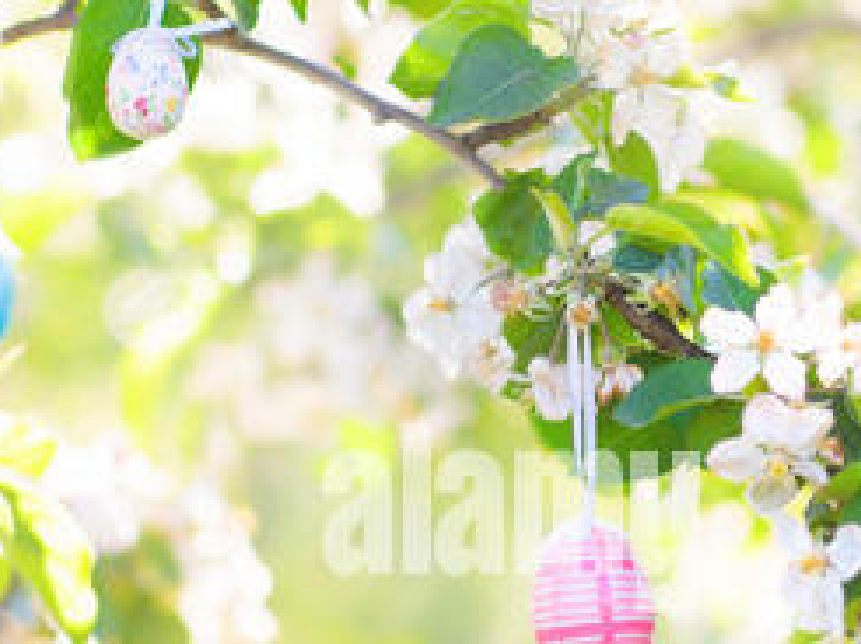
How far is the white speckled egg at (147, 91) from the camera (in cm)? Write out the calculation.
Edge pixels: (145, 28), (145, 141)
Physical size ≈ 3.3 cm
Size in pixels = 141 − 28 = 113 px
Focal length ≈ 3480 px
Depth = focal length × physical size / size in pixels = 3480 × 3.3 / 113 = 101.6 cm
